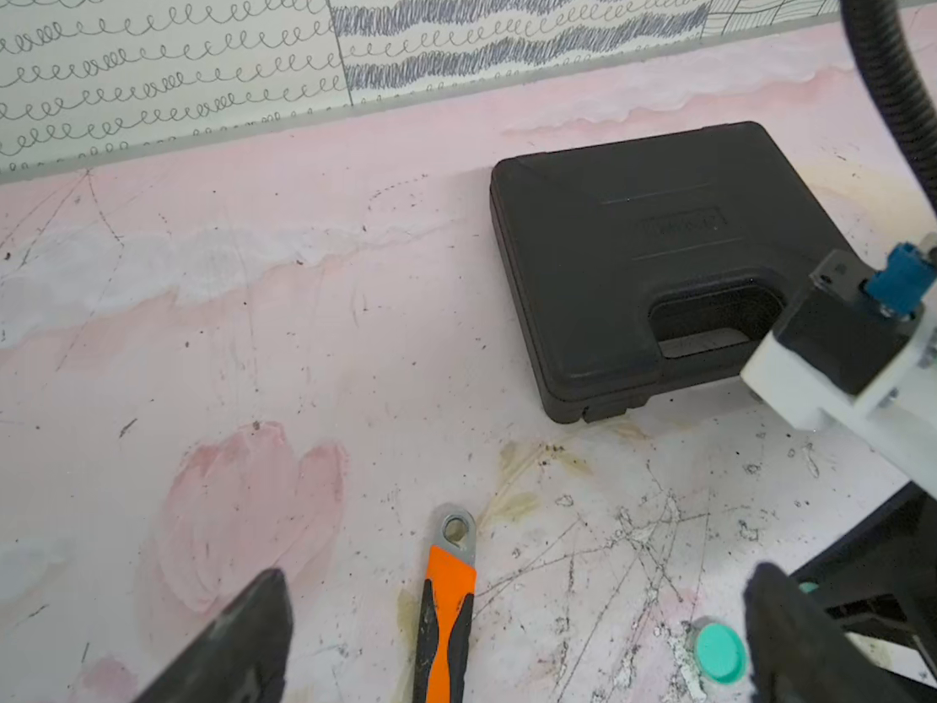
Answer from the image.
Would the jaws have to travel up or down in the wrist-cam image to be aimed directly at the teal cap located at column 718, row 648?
down
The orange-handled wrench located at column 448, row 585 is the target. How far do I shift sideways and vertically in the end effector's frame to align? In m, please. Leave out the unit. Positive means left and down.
(0.038, 0.192)
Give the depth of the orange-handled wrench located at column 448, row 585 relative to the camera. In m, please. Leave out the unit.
0.310
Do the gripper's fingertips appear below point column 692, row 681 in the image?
no
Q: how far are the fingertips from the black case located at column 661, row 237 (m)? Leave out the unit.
0.318
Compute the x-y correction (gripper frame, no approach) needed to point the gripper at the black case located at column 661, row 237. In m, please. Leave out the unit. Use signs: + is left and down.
(-0.098, 0.064)
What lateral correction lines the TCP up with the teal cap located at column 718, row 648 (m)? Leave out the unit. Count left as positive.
-0.108
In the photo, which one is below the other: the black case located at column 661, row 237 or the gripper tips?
the gripper tips
